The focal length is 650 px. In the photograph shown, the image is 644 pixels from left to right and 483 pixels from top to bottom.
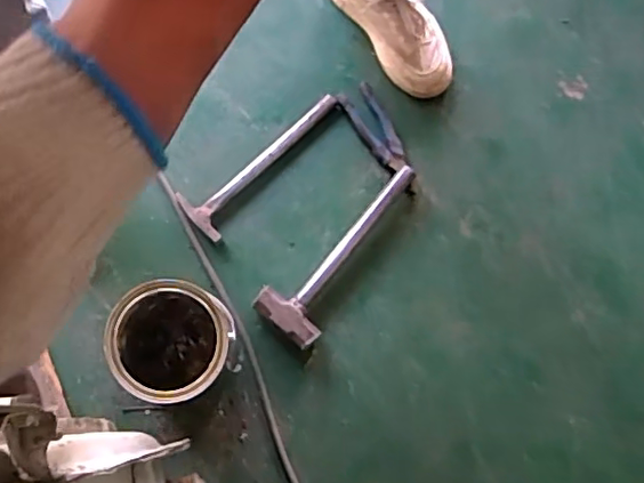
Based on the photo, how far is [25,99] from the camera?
17.6 centimetres

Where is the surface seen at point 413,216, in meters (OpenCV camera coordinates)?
(0.144, -0.037, 1.061)

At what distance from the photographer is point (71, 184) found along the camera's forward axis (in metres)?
0.183

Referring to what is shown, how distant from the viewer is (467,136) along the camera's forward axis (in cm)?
109.5

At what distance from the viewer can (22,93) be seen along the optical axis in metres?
0.176

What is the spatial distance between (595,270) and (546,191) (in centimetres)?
14.4

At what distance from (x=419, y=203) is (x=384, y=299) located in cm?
16.8

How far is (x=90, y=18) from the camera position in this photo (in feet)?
0.624

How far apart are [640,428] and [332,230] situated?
1.836ft

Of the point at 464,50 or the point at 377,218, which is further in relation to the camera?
the point at 464,50

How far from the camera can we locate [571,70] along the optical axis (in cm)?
113.0

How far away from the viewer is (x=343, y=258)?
101.9 centimetres

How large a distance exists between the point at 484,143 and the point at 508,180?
73 mm

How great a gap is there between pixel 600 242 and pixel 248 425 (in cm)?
61.5

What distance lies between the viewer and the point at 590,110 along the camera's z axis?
110.5 cm

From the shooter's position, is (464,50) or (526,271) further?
(464,50)

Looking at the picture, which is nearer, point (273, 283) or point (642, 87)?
point (273, 283)

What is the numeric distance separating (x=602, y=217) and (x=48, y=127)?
1.022 m

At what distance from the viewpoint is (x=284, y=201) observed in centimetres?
106.8

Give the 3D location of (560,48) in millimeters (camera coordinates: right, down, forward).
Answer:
(385, -310, 1138)

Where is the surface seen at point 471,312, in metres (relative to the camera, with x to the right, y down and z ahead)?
(0.229, 0.112, 1.021)
